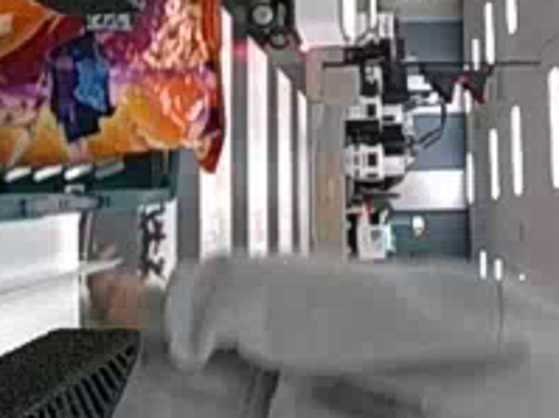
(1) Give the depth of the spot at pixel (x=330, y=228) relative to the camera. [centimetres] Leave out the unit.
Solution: 733.7
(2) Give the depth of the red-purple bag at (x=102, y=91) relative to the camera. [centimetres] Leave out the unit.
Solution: 43.7
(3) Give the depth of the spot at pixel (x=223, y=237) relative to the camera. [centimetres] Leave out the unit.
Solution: 363.2
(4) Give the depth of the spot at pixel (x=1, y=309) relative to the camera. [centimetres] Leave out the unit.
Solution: 55.7
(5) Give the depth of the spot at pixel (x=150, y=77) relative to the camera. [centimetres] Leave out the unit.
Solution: 43.9
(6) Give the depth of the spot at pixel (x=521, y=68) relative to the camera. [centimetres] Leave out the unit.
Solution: 751.6
